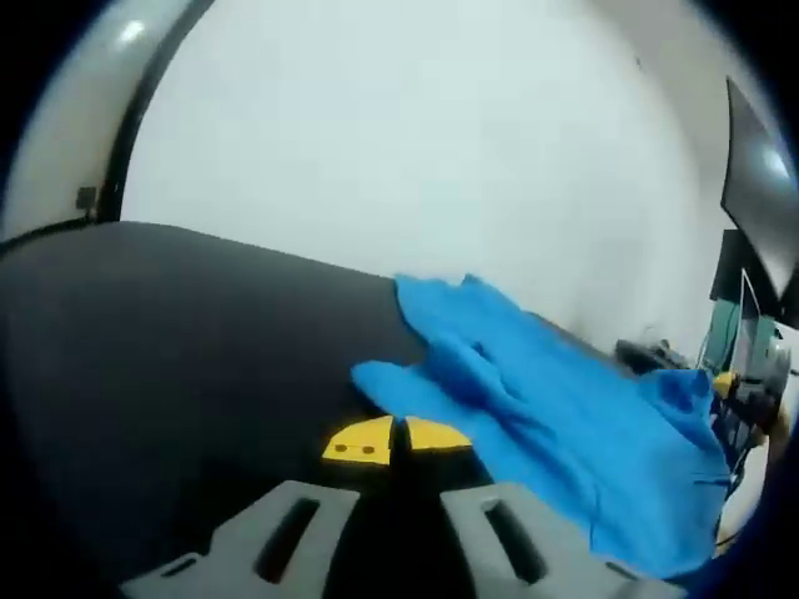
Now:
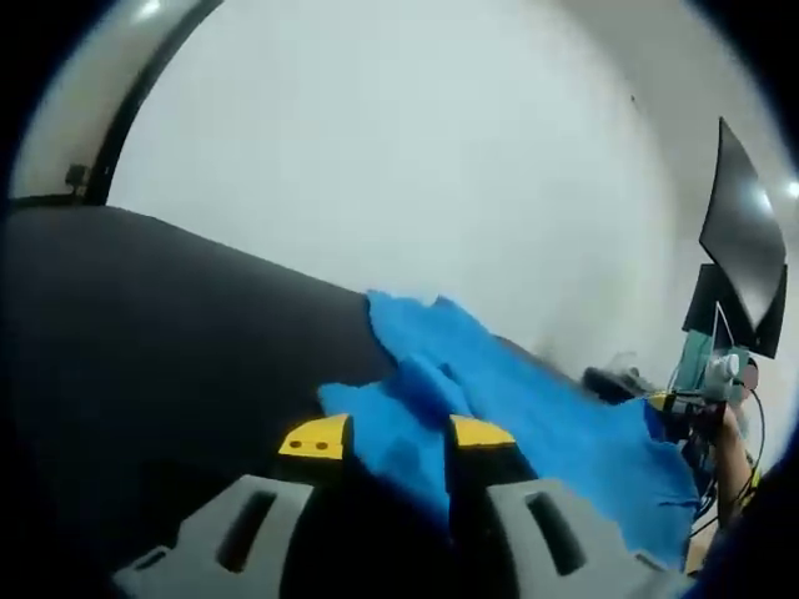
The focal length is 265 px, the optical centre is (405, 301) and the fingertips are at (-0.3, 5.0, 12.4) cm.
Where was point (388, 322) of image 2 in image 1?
[417, 305]
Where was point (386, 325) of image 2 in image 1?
[415, 307]
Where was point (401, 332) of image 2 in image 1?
[430, 314]
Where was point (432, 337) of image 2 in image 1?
[463, 317]
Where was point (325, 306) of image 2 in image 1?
[352, 293]
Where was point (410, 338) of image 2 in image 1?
[440, 320]
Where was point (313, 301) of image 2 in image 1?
[340, 289]
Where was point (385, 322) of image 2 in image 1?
[413, 305]
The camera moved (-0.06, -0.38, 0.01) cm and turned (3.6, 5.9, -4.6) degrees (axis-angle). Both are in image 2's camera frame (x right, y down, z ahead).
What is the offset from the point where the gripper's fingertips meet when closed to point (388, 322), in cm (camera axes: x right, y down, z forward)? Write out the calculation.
Same point in image 1: (417, 305)
Lens distortion: small
Corrected for the turn = (417, 305) rotated by (-3.6, -5.9, 4.6) degrees = (389, 322)
Shift in x = 389 - 388 = 1 px, too small to triangulate
Estimated depth ≈ 38.4 cm
Right of the camera = (x - centre x) × depth / focal length = (388 - 405) × 38.4 / 265 = -2.5 cm
Down from the camera = (y - centre y) × depth / focal length = (322 - 301) × 38.4 / 265 = 3.0 cm
Offset = (right, down, depth) - fingertips = (-2.5, 3.0, 38.4) - (-0.3, 5.0, 12.4) = (-2.2, -2.0, 26.0) cm
Between the fingers? no
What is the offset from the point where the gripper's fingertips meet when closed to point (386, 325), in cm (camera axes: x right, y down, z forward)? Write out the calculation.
Same point in image 1: (415, 307)
Lens distortion: small
Corrected for the turn = (415, 307) rotated by (-3.6, -5.9, 4.6) degrees = (387, 323)
Shift in y = 323 - 325 = -2 px, too small to triangulate
Estimated depth ≈ 37.0 cm
Right of the camera = (x - centre x) × depth / focal length = (386 - 405) × 37.0 / 265 = -2.7 cm
Down from the camera = (y - centre y) × depth / focal length = (325 - 301) × 37.0 / 265 = 3.4 cm
Offset = (right, down, depth) - fingertips = (-2.7, 3.4, 37.0) - (-0.3, 5.0, 12.4) = (-2.4, -1.6, 24.6) cm
Between the fingers? no
